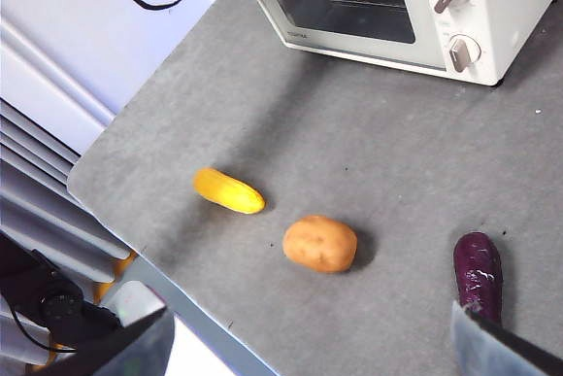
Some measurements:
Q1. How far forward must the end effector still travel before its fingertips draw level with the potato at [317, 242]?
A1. 0.322 metres

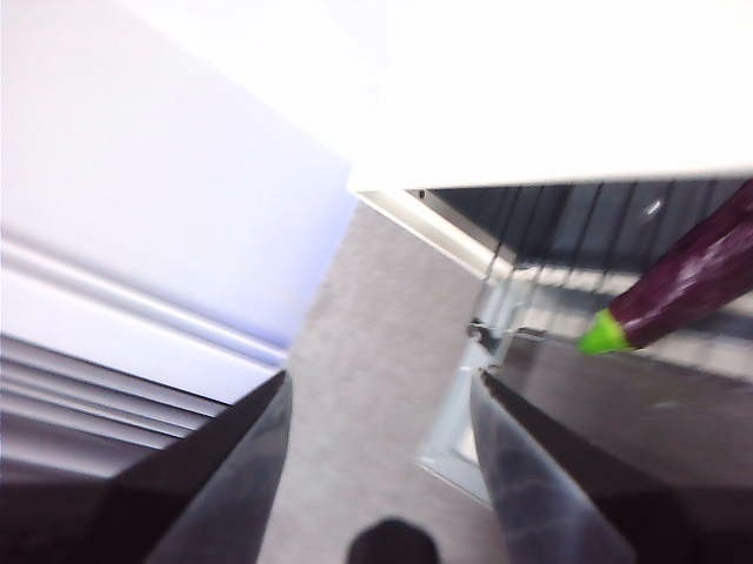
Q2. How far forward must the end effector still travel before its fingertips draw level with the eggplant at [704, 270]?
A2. 0.118 metres

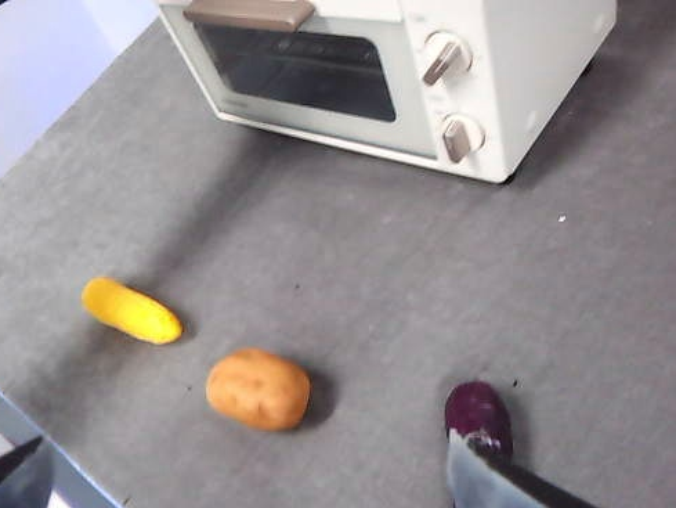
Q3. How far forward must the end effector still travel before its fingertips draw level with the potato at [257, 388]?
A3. 0.317 metres

